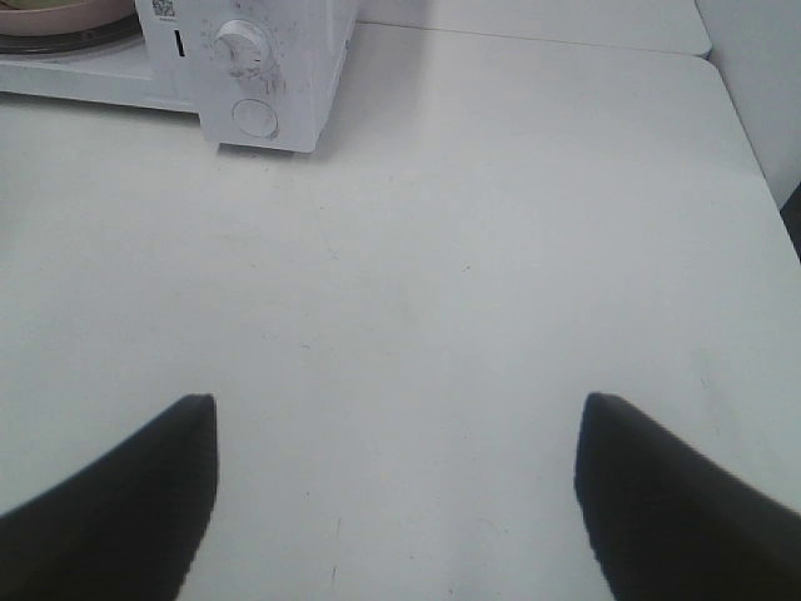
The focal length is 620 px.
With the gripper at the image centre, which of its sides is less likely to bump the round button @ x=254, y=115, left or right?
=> right
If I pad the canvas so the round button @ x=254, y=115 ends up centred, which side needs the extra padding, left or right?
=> left
